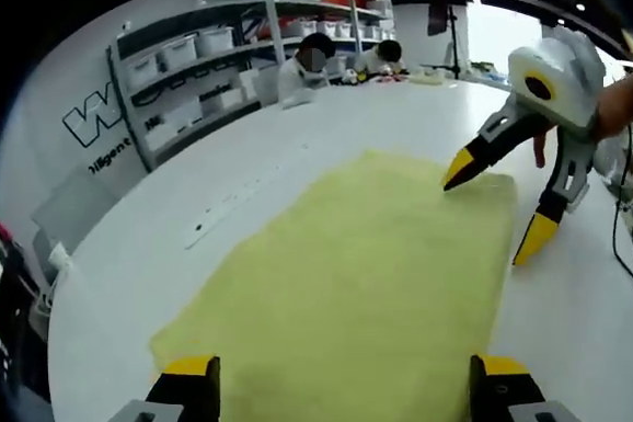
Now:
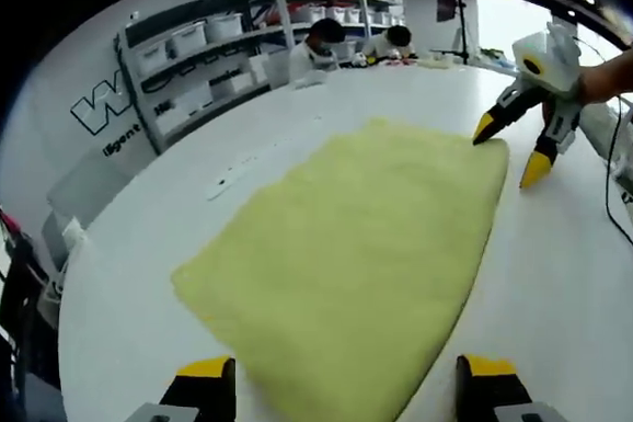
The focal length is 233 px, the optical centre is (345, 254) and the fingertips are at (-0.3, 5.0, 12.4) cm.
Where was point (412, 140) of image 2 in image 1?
[406, 179]
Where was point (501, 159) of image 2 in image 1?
[506, 200]
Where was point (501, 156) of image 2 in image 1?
[505, 195]
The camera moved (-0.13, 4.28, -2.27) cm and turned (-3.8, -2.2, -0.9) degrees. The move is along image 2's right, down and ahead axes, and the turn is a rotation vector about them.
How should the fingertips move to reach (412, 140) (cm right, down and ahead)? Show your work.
Same point in image 1: (406, 179)
Lens distortion: too large to triangulate
Depth by eye ≈ 26.7 cm
Right of the camera ≈ 8.7 cm
Down from the camera ≈ -14.7 cm
From the fingertips = (right, down, depth) - fingertips = (8.7, -14.7, 26.7) - (-0.3, 5.0, 12.4) = (9.0, -19.7, 14.3) cm
Would the fingertips close on that exact spot? no
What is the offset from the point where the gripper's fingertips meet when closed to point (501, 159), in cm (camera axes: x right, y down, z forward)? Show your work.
Same point in image 1: (506, 200)
Lens distortion: too large to triangulate
Depth by eye ≈ 21.0 cm
Right of the camera ≈ 18.2 cm
Down from the camera ≈ -11.1 cm
From the fingertips = (right, down, depth) - fingertips = (18.2, -11.1, 21.0) - (-0.3, 5.0, 12.4) = (18.5, -16.1, 8.6) cm
Would the fingertips close on that exact spot? no
